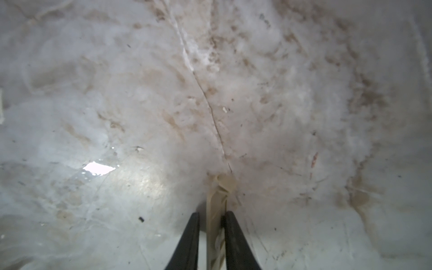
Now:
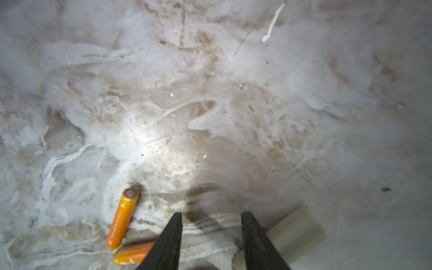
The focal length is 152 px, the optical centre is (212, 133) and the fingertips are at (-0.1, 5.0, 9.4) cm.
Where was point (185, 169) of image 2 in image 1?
out of view
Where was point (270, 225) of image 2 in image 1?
out of view
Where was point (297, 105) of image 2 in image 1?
[59, 169]
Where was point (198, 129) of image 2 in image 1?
out of view
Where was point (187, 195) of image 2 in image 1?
out of view
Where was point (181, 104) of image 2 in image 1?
out of view
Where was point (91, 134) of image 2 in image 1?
out of view
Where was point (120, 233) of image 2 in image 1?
out of view
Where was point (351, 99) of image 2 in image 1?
[100, 153]
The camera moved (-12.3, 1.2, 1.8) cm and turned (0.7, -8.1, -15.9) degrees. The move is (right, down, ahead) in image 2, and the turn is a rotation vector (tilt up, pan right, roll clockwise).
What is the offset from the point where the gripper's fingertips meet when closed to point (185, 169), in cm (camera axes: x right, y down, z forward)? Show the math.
In image 1: out of view, so can't triangulate
Depth ≈ 9.8 cm
Right of the camera ≈ -1.7 cm
Down from the camera ≈ 2.1 cm
Offset = (right, down, depth) − fingertips = (-1.7, 2.1, 9.8) − (-0.1, 5.0, 9.4) = (-1.6, -2.9, 0.4) cm
Would the fingertips close on that exact spot? no
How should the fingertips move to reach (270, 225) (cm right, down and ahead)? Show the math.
In image 1: out of view, so can't triangulate
Depth ≈ 9.5 cm
Right of the camera ≈ 3.6 cm
Down from the camera ≈ 5.4 cm
Offset = (right, down, depth) − fingertips = (3.6, 5.4, 9.5) − (-0.1, 5.0, 9.4) = (3.7, 0.4, 0.1) cm
Would the fingertips close on that exact spot? maybe
